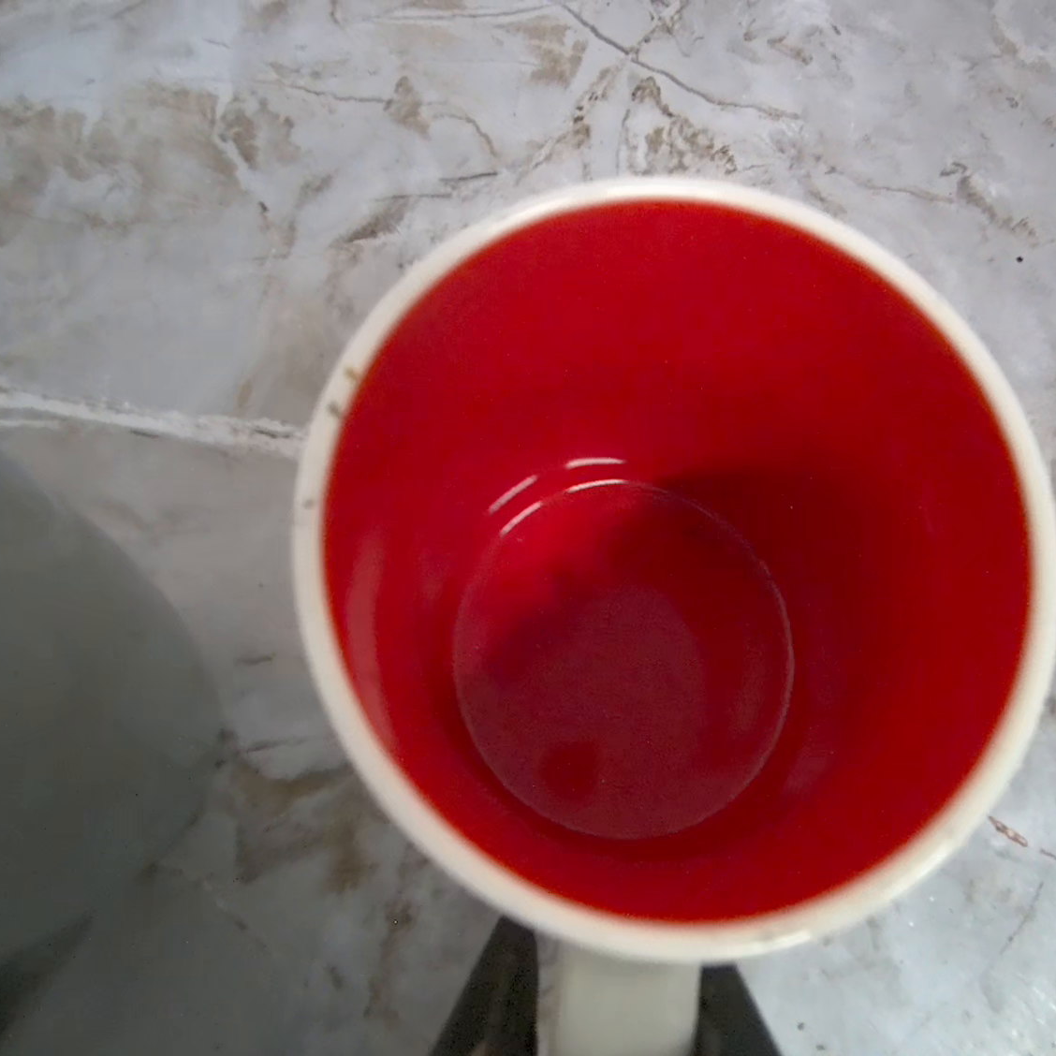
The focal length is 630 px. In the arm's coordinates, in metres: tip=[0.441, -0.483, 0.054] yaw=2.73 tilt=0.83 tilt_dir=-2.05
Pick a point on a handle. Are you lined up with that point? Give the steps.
Handle: pixel (619, 1019)
Going straight down, the gripper lands at: (606, 955)
Offset right in the picture ≈ -0.001 m
Offset up in the picture ≈ -0.001 m
Picture right, in the arm's axes = (cos(yaw), sin(yaw)) = (cos(2.73), sin(2.73)) = (-0.916, 0.400)
Picture up, in the arm's axes = (-sin(yaw), cos(yaw)) = (-0.400, -0.916)
Move = offset right × picture right + offset up × picture up = -0.001 × (-0.916, 0.400) + (-0.001) × (-0.400, -0.916) = (0.001, 0.001) m
Target = tip + move = (0.441, -0.483) + (0.001, 0.001) = (0.442, -0.482) m
Length of the move = √(0.001² + 0.001²) = 0.001 m
Lined up (within 0.02 m)? 0.001 < 0.02, so yes
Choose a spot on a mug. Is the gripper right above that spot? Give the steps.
Mug: pixel (675, 532)
Going straight down, the gripper lands at: (606, 955)
Offset right in the picture ≈ 0.015 m
Offset up in the picture ≈ 0.072 m
Picture right, in the arm's axes = (cos(yaw), sin(yaw)) = (cos(2.73), sin(2.73)) = (-0.916, 0.400)
Picture up, in the arm's axes = (-sin(yaw), cos(yaw)) = (-0.400, -0.916)
Move = offset right × picture right + offset up × picture up = 0.015 × (-0.916, 0.400) + 0.072 × (-0.400, -0.916) = (-0.043, -0.060) m
Target = tip + move = (0.441, -0.483) + (-0.043, -0.060) = (0.398, -0.543) m
Length of the move = √((-0.043)² + (-0.060)²) = 0.074 m
Lined up (within 0.02 m)? 0.074 ≥ 0.02, so no
